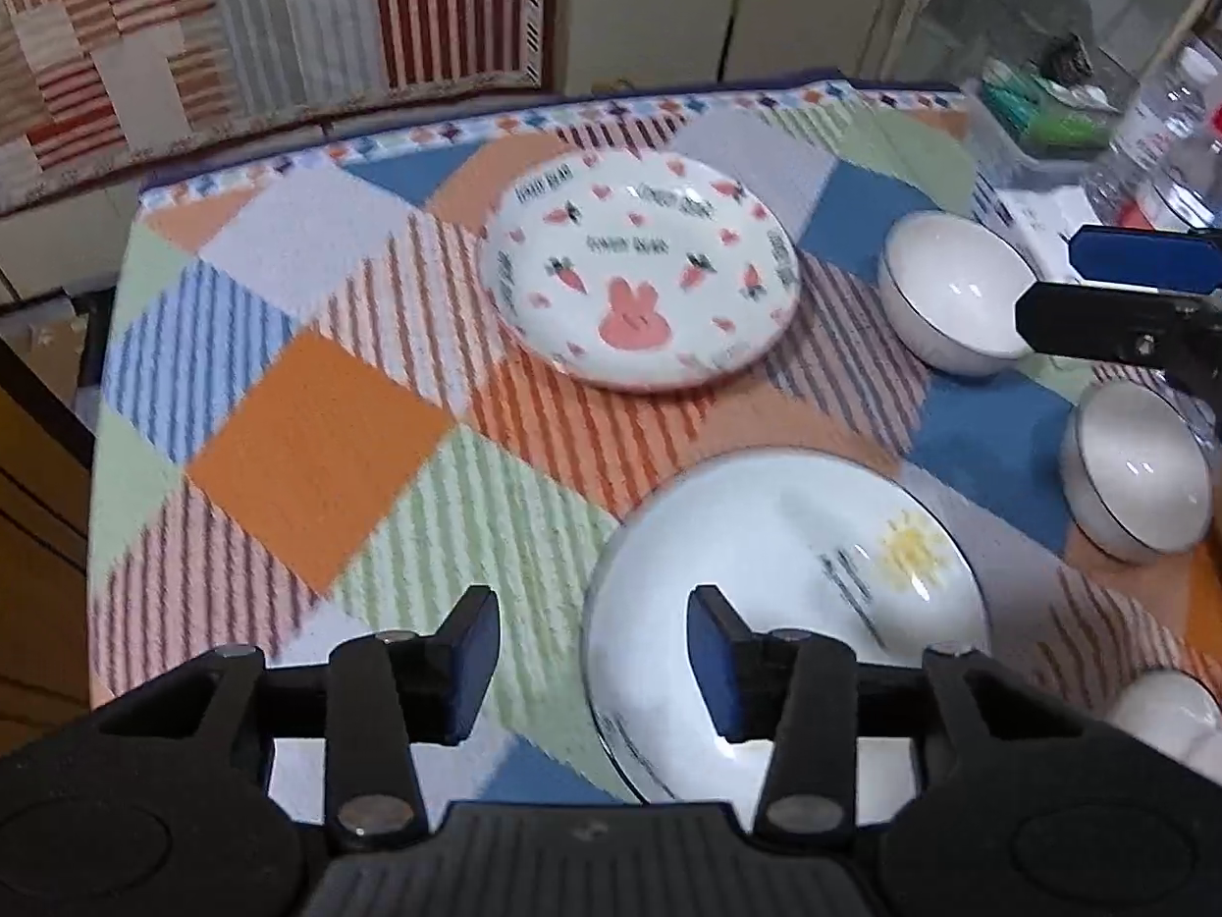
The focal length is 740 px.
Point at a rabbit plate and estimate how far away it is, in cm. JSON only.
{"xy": [642, 278], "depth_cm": 45.9}
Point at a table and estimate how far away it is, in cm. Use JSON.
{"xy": [321, 464], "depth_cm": 39.4}
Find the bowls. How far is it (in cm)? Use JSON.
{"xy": [953, 292], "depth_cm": 44.5}
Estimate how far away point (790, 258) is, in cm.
44.0
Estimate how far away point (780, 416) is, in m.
0.421
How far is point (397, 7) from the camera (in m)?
1.056
